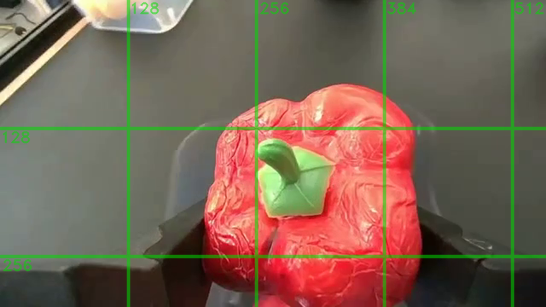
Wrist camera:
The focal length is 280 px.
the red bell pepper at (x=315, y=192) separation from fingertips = 4cm
